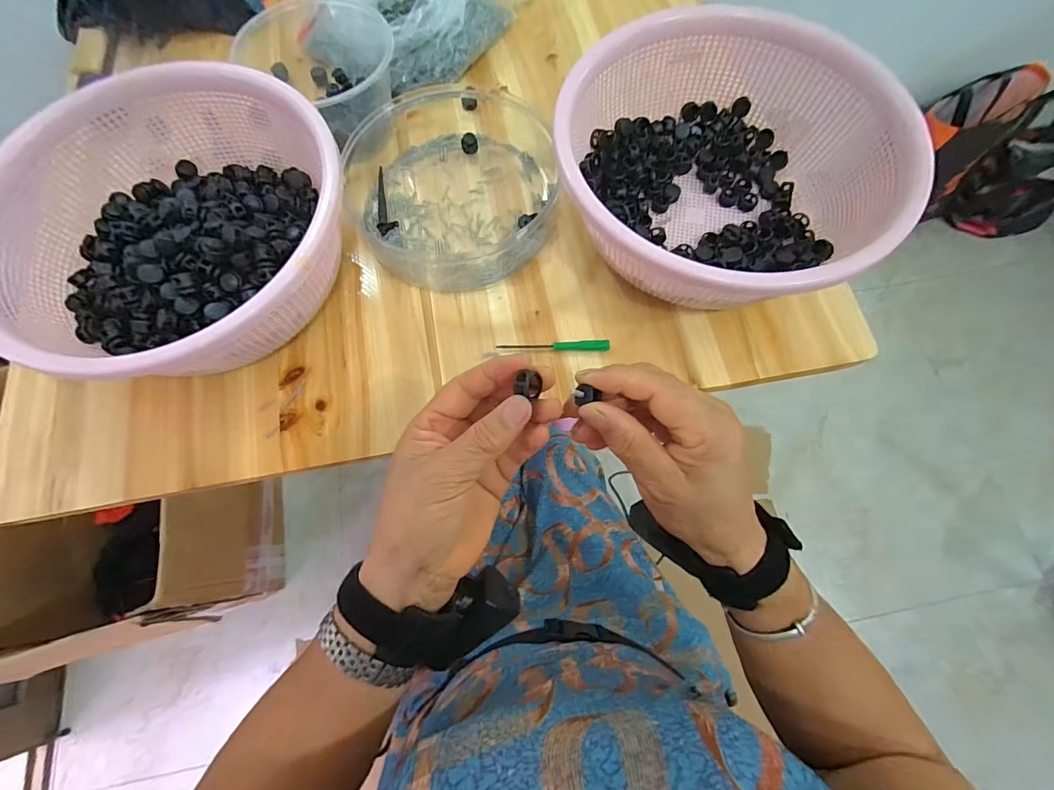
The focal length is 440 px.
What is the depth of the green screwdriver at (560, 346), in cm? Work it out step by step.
Edge pixels: (496, 346), (610, 345)
True size across the view: about 10.1 cm
Apparent size = sqrt((610 - 496)^2 + (346 - 345)^2) = 114 px
Distance from the camera = focal length * true size / apparent size = 440 * 10.1 / 114 = 39.0 cm
